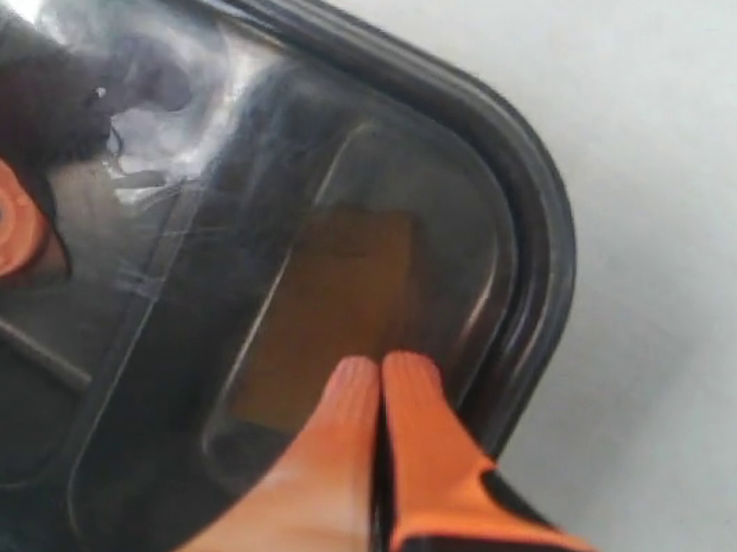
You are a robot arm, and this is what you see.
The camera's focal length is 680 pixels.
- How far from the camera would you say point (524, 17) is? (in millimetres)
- 188 millimetres
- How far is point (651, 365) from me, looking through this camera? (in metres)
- 0.188 metres
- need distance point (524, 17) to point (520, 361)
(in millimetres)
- 106 millimetres
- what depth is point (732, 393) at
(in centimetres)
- 18.2 centimetres
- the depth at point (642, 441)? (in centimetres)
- 19.0 centimetres
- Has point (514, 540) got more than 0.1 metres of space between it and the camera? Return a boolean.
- False
